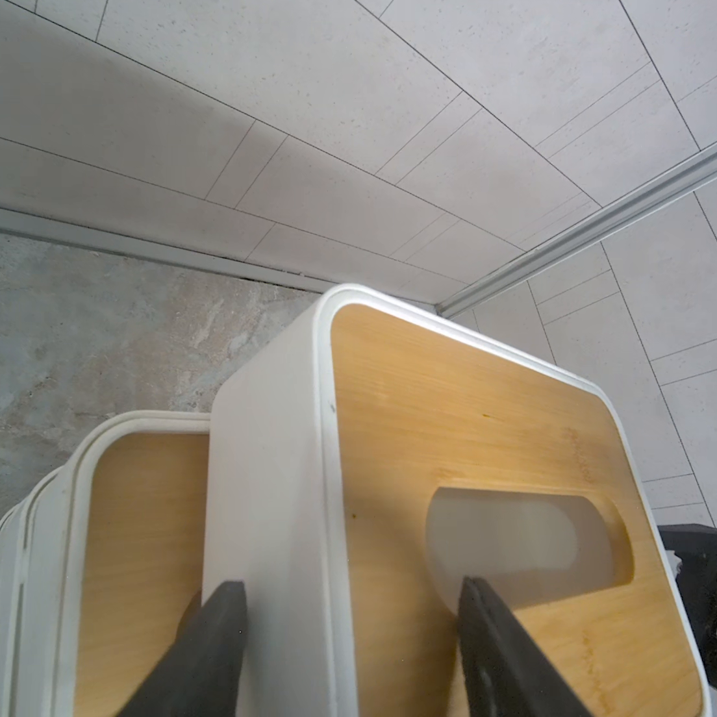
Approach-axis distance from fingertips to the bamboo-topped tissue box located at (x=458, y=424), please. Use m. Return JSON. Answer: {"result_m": 0.04}
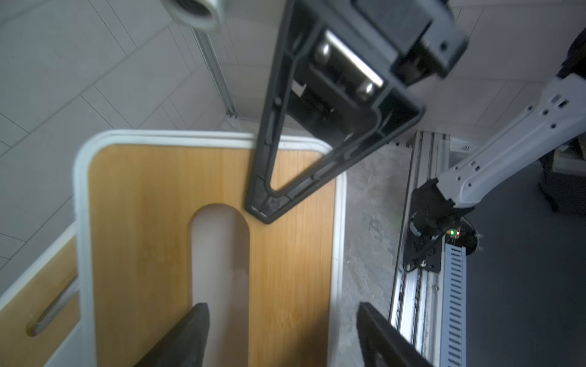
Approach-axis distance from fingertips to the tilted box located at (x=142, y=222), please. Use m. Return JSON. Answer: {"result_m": 0.02}
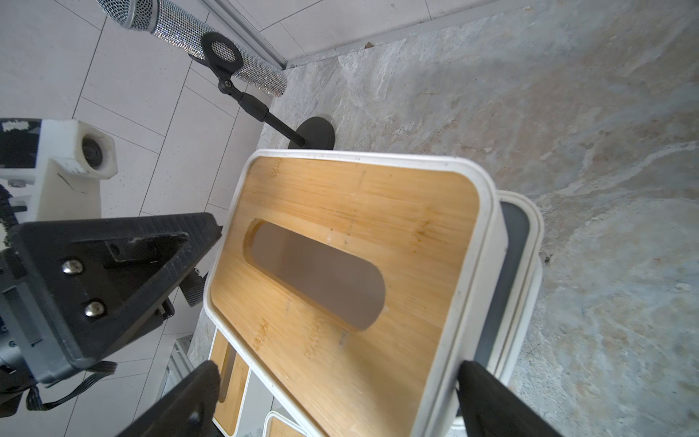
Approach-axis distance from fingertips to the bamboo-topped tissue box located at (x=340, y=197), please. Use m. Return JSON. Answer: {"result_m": 0.06}
